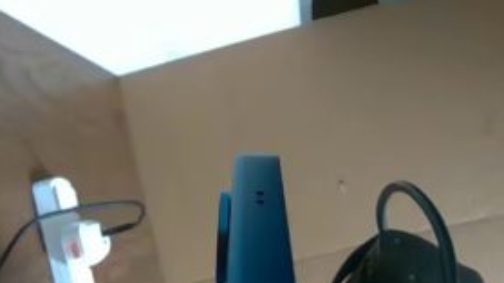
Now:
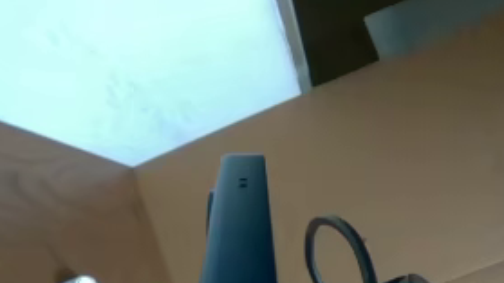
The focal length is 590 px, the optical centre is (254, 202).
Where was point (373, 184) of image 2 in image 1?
[359, 127]
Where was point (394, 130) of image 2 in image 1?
[389, 76]
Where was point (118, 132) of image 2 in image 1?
[109, 35]
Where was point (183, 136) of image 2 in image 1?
[175, 50]
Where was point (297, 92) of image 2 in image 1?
[296, 22]
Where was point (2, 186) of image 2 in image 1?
out of view
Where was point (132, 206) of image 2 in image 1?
[114, 115]
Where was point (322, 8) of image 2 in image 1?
out of view
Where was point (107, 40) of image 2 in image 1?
out of view
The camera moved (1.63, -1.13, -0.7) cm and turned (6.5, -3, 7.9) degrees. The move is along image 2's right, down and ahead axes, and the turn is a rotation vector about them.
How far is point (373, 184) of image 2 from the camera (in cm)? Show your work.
Same point in image 1: (359, 127)
Lens distortion: small
With the camera's turn undone = (359, 127) rotated by (-6.5, 3, -7.9) degrees = (383, 178)
Parallax in x = 383 - 373 = 10 px
Pixels from centre = 383 - 254 = 129 px
Depth = (focal length * move right - pixels from centre * move ahead) / parallax = (590 * 1.63 - 129 * (-0.7)) / 10 = (961.7 - (-90.3)) / 10 = 1052 / 10 = 105.2 cm
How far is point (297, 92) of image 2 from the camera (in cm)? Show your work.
Same point in image 1: (296, 22)
Lens distortion: small
With the camera's turn undone = (296, 22) rotated by (-6.5, 3, -7.9) degrees = (305, 86)
Parallax in x = 305 - 297 = 8 px, too small to triangulate
Depth ~ 105.3 cm
